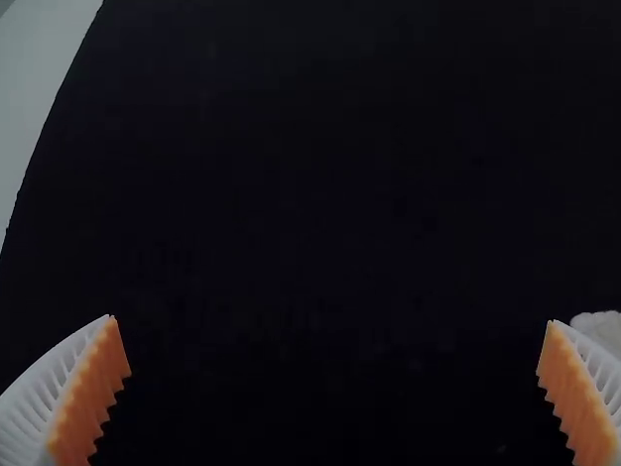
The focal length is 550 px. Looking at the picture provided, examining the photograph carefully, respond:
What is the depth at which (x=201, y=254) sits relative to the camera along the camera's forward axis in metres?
0.307

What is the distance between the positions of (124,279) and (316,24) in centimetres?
30.4

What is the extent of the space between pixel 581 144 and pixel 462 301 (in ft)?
0.552

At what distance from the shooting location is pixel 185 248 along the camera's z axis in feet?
1.020

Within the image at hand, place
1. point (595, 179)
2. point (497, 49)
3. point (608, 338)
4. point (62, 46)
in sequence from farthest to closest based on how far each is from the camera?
point (62, 46)
point (497, 49)
point (595, 179)
point (608, 338)

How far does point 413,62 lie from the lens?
0.419 m

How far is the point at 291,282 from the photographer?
0.289 meters

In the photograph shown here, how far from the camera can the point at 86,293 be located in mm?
295

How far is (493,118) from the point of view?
0.365 m

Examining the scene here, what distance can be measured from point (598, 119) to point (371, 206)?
7.99 inches

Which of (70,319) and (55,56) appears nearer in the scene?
(70,319)

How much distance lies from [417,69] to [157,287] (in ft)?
0.858

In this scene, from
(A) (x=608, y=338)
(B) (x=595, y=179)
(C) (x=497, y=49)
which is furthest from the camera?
(C) (x=497, y=49)

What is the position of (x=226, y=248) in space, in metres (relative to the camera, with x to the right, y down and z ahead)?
(-0.048, 0.009, 0.308)

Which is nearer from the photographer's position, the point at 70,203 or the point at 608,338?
the point at 608,338

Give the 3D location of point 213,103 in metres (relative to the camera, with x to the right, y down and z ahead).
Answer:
(-0.075, -0.099, 0.404)

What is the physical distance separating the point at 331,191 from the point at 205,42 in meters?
0.238

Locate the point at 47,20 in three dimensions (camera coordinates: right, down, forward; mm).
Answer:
(-366, -293, 606)

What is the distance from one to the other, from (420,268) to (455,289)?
23mm

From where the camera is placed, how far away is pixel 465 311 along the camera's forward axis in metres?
0.265

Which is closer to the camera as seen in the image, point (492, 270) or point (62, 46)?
point (492, 270)

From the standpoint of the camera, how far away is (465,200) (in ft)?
1.035

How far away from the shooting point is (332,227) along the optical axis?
31.1 cm
